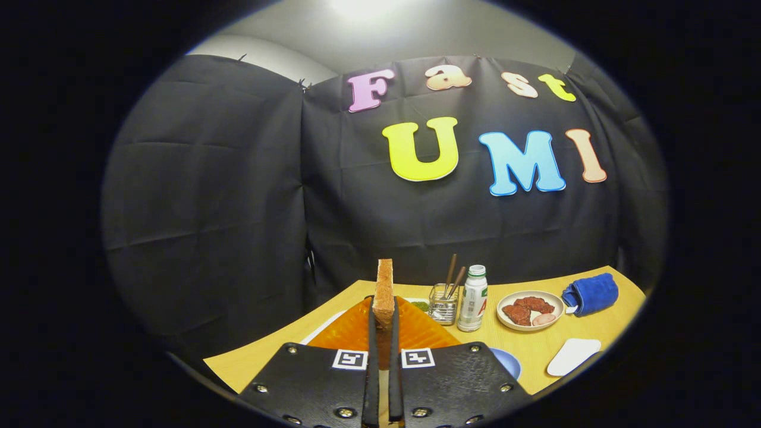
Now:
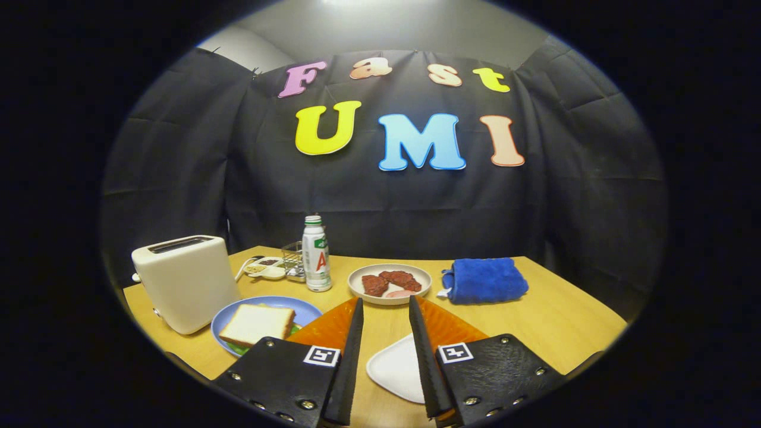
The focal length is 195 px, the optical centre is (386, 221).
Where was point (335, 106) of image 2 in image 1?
[428, 123]
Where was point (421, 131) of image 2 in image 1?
[523, 151]
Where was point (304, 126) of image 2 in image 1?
[397, 147]
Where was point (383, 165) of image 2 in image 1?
[494, 190]
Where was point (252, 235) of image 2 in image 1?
[349, 270]
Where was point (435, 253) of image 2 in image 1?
[543, 273]
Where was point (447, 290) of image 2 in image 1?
[573, 307]
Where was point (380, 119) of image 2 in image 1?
[480, 138]
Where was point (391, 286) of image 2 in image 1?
[532, 313]
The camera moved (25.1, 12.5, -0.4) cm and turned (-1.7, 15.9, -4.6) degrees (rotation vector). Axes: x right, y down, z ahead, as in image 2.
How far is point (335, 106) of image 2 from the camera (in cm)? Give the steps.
In image 1: (428, 123)
Lens distortion: too large to triangulate
Estimated depth ≈ 74.8 cm
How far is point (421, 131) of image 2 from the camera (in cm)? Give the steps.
In image 1: (523, 151)
Lens distortion: too large to triangulate
Estimated depth ≈ 73.1 cm
